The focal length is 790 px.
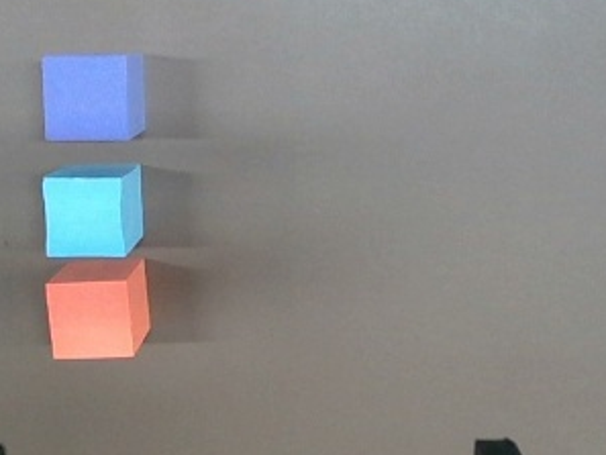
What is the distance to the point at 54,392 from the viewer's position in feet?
2.223

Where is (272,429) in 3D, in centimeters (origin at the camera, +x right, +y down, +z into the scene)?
(-2.6, 16.9, 67.9)

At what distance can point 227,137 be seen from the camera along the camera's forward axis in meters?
0.617

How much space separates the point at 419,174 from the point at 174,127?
0.641 ft

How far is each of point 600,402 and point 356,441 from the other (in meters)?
0.205

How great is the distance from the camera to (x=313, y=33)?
1.949ft

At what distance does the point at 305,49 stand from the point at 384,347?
0.250 m

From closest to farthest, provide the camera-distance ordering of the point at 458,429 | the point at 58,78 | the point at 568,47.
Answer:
the point at 58,78, the point at 568,47, the point at 458,429

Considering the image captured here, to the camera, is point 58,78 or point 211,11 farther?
point 211,11

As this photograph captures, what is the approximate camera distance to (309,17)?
0.591 meters

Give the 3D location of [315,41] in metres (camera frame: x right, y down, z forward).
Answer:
(0.009, -0.142, 0.596)

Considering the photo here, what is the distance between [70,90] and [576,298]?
423 mm

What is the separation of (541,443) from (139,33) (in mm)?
469

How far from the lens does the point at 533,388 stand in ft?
2.174

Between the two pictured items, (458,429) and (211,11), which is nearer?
(211,11)

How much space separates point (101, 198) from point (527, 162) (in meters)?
0.325

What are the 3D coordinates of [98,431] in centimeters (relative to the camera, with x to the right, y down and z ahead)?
(-17.4, 17.4, 68.5)

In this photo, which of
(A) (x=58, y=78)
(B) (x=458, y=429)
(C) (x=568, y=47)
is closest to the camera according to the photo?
(A) (x=58, y=78)

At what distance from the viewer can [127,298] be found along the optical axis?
0.593 m

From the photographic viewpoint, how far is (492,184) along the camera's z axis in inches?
24.40

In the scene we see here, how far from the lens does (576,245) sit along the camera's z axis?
63.0 cm

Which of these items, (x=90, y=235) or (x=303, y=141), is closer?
(x=90, y=235)

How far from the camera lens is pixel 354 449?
0.681 m
